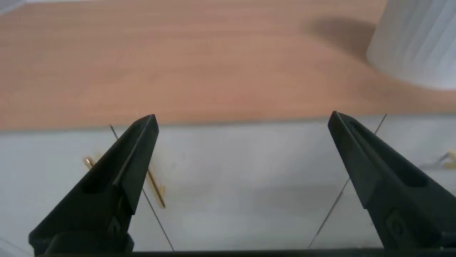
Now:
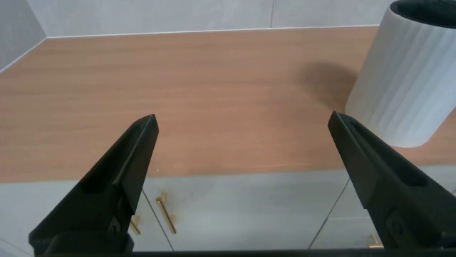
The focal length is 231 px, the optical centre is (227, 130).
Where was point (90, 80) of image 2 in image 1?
[69, 34]
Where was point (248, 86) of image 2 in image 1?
[250, 36]
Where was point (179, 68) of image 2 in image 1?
[171, 23]
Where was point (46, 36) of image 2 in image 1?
[28, 1]
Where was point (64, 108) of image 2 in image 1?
[33, 58]
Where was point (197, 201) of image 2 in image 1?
[188, 164]
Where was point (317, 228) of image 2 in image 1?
[331, 207]
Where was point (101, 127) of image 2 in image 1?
[73, 74]
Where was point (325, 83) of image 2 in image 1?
[340, 34]
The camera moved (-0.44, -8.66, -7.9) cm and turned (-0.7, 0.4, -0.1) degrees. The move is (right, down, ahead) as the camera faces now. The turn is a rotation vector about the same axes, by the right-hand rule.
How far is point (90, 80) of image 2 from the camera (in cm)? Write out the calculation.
In image 1: (69, 34)
Lens distortion: small
Without the rotation = (69, 34) rotated by (0.7, -0.4, 0.1) degrees = (66, 30)
Disparity in y = 30 - 80 = -50 px
Pixels from centre = 30 - 130 = -100 px
Depth = (focal length · move down - pixels from centre · move ahead) / disparity = (231 · (-8.66) - (-100) · (-7.9)) / (-50) = (-2000.46 - 790) / (-50) = -2790.46 / (-50) = 55.8 cm
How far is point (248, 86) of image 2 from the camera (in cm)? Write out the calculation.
In image 1: (250, 36)
Lens distortion: small
Without the rotation = (250, 36) rotated by (0.7, -0.4, 0.1) degrees = (249, 33)
Disparity in y = 33 - 86 = -53 px
Pixels from centre = 33 - 130 = -97 px
Depth = (focal length · move down - pixels from centre · move ahead) / disparity = (231 · (-8.66) - (-97) · (-7.9)) / (-53) = (-2000.46 - 766.3) / (-53) = -2766.76 / (-53) = 52.2 cm
